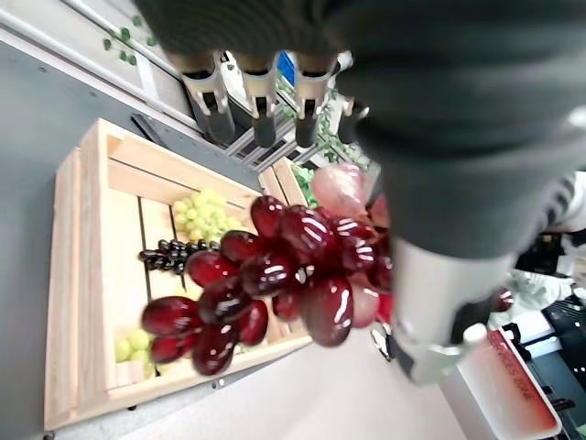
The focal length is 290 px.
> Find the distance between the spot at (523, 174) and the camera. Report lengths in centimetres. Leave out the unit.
5.5
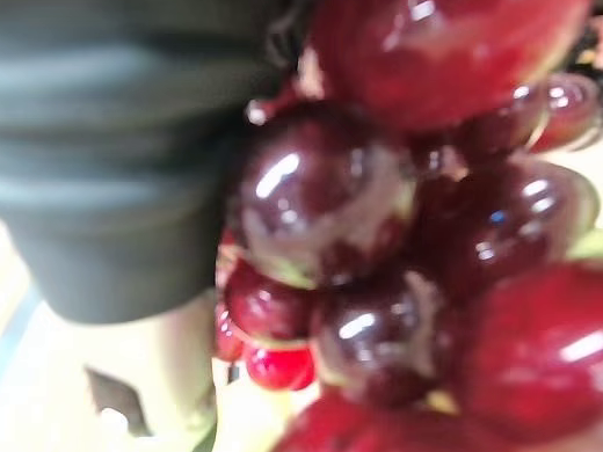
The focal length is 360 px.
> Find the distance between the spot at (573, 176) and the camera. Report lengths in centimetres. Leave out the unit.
7.6
